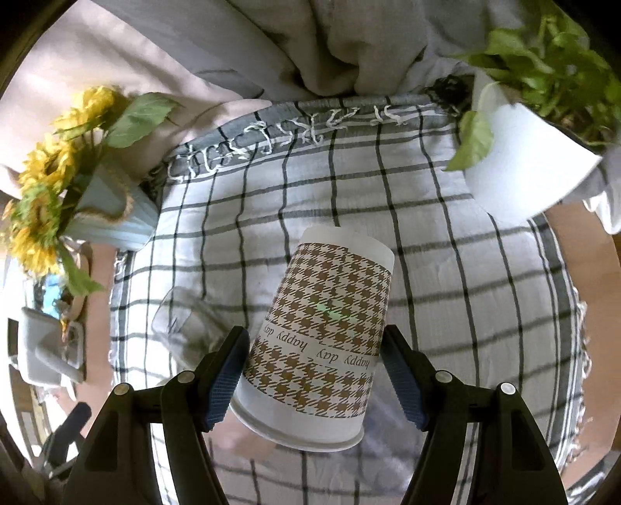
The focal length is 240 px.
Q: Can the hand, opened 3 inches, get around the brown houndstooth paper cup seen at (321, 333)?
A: Yes.
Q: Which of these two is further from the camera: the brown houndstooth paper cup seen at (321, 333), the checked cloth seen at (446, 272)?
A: The checked cloth.
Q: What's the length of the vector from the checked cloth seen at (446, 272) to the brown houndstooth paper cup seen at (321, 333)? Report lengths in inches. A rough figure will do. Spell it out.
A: Seven inches.
